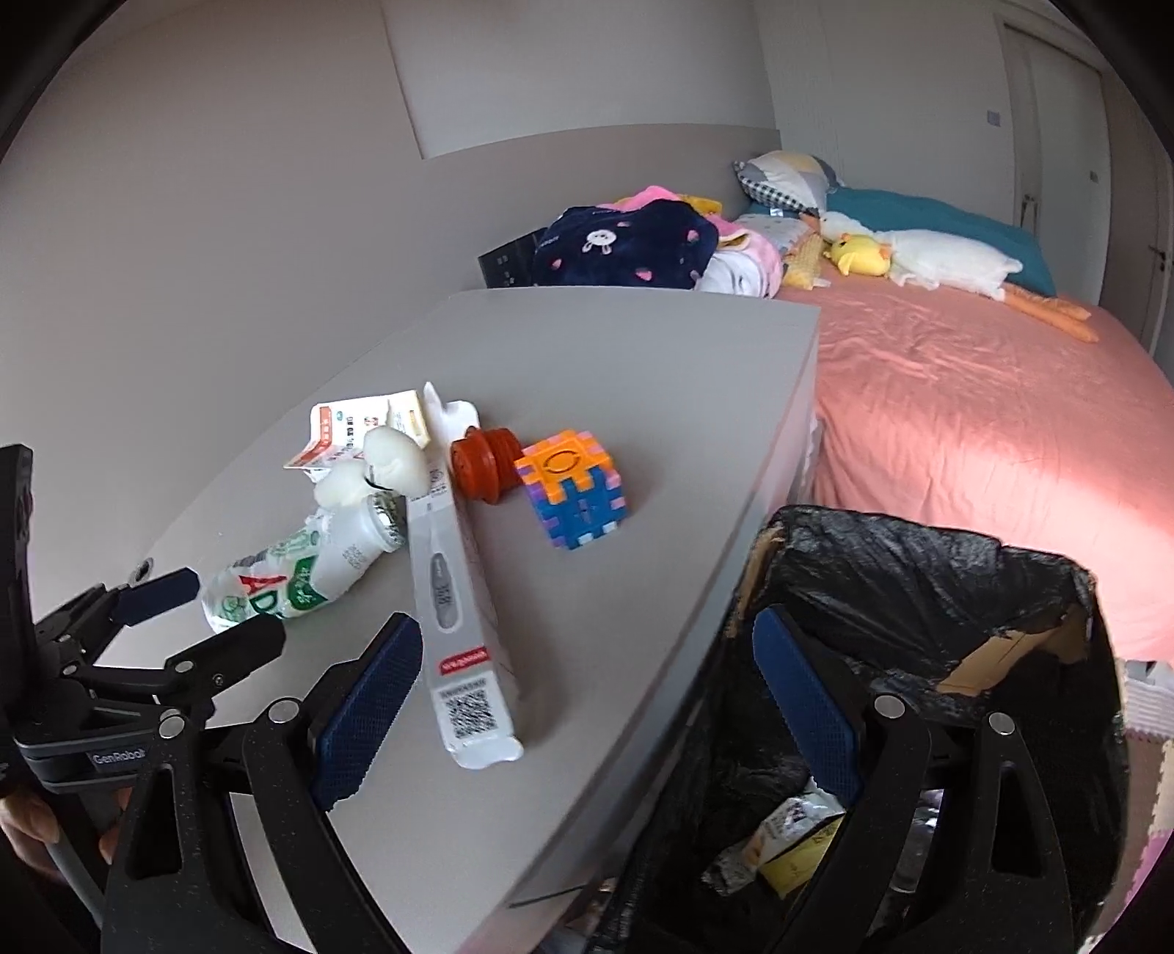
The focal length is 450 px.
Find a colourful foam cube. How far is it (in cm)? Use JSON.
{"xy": [569, 475], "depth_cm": 20.1}
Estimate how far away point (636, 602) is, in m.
0.192
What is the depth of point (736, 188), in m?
1.413
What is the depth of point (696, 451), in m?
0.253
